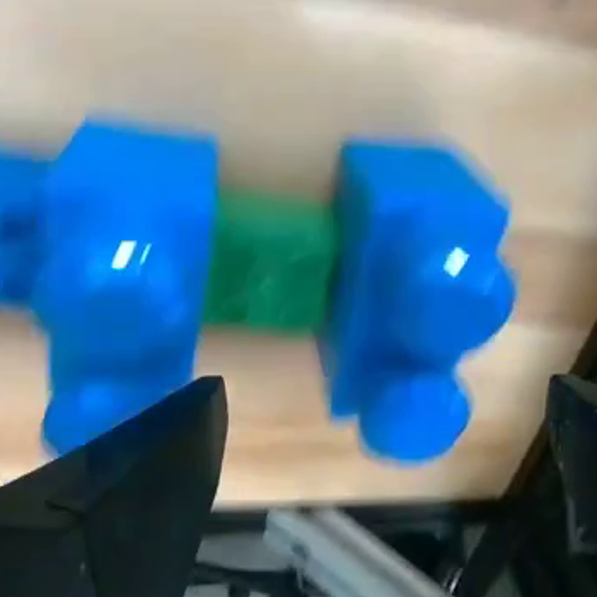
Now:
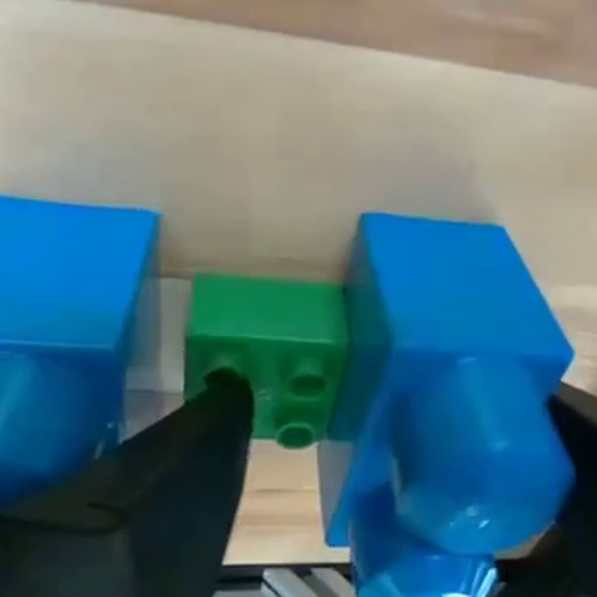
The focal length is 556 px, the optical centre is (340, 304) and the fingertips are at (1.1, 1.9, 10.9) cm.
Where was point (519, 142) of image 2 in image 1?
[471, 83]
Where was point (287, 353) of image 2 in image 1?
[291, 246]
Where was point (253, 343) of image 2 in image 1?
[266, 241]
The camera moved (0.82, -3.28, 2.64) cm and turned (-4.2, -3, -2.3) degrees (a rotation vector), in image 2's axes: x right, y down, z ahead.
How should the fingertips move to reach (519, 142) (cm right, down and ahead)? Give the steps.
Match in image 1: (471, 83)
Lens distortion: small
With the camera's turn undone = (471, 83) rotated by (4.2, 3, 2.3) degrees = (517, 37)
Shift in y = 37 - 142 = -105 px
Pixels from centre = 37 - 304 = -267 px
Depth = (focal length * move down - pixels from centre * move ahead) / shift = (556 * (-3.28) - (-267) * 2.64) / (-105) = (-1823.68 - (-704.88)) / (-105) = -1118.8 / (-105) = 10.7 cm
Right of the camera = (x - centre x) * depth / focal length = (519 - 340) * 10.7 / 556 = 3.4 cm
Down from the camera = (y - centre y) * depth / focal length = (142 - 304) * 10.7 / 556 = -3.1 cm
Offset = (right, down, depth) - fingertips = (3.4, -3.1, 10.7) - (1.1, 1.9, 10.9) = (2.3, -5.0, -0.2) cm
Between the fingers? no
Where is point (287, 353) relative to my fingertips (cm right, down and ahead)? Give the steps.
Match in image 1: (291, 246)
Lens distortion: small
With the camera's turn undone = (291, 246) rotated by (4.2, 3, 2.3) degrees = (323, 203)
Shift in y = 203 - 353 = -150 px
Pixels from centre = 203 - 304 = -101 px
Depth = (focal length * move down - pixels from centre * move ahead) / shift = (556 * (-3.28) - (-101) * 2.64) / (-150) = (-1823.68 - (-266.64)) / (-150) = -1557.04 / (-150) = 10.4 cm
Right of the camera = (x - centre x) * depth / focal length = (287 - 340) * 10.4 / 556 = -1.0 cm
Down from the camera = (y - centre y) * depth / focal length = (353 - 304) * 10.4 / 556 = 0.9 cm
Offset = (right, down, depth) - fingertips = (-1.0, 0.9, 10.4) - (1.1, 1.9, 10.9) = (-2.1, -1.0, -0.5) cm
Between the fingers? maybe
